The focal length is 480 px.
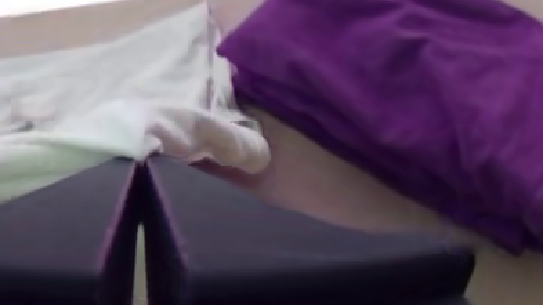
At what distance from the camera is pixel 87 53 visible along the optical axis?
456mm

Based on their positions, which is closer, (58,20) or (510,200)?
(510,200)

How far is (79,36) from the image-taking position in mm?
479

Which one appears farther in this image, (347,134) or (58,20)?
(58,20)

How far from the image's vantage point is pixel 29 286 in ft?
0.12

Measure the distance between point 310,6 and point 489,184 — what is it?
0.19 meters

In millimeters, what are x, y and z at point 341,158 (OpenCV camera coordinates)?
(57, 6, 384)

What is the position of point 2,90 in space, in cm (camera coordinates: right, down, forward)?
(-28.0, -5.7, 43.7)

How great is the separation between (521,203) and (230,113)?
248mm

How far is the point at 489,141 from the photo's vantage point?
27.1 cm

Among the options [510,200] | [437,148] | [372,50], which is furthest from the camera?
[372,50]

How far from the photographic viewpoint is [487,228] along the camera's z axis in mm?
308

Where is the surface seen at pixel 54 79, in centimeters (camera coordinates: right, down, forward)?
(-21.8, -7.0, 44.1)

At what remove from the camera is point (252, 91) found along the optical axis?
15.75 inches

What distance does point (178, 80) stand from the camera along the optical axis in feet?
1.37

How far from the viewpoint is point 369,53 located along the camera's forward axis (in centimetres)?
33.4

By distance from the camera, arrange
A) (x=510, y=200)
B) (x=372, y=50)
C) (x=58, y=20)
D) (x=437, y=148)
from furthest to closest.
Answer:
(x=58, y=20)
(x=372, y=50)
(x=437, y=148)
(x=510, y=200)

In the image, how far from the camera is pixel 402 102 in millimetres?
320

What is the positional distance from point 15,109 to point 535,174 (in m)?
0.45

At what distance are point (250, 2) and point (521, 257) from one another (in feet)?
1.18

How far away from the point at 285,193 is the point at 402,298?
32.8 centimetres

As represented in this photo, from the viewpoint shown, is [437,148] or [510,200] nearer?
[510,200]

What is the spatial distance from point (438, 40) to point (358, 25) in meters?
0.06
